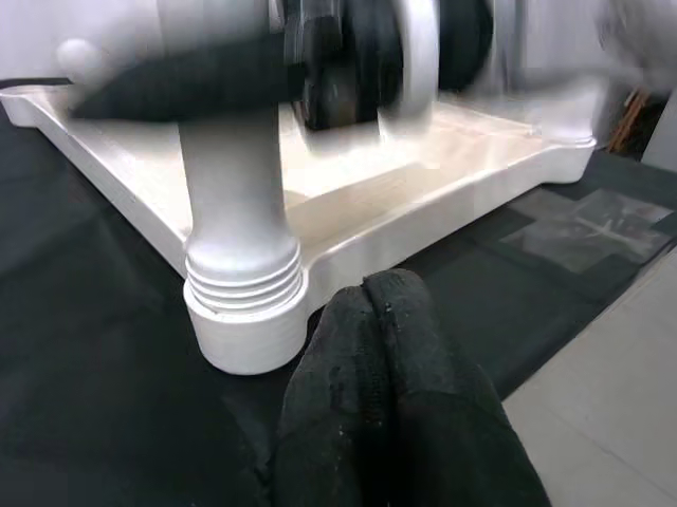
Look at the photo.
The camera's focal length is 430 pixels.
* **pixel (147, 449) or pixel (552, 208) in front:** pixel (147, 449)
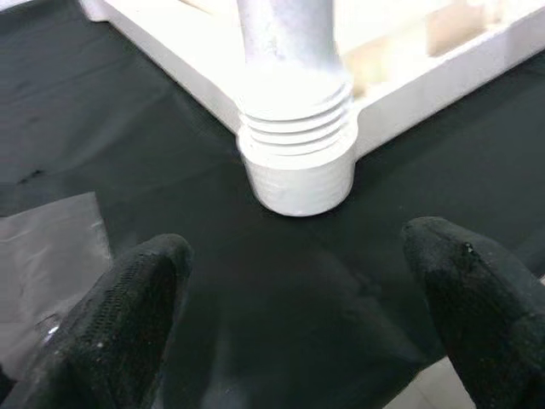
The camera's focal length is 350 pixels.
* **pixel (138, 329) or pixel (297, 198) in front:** pixel (138, 329)
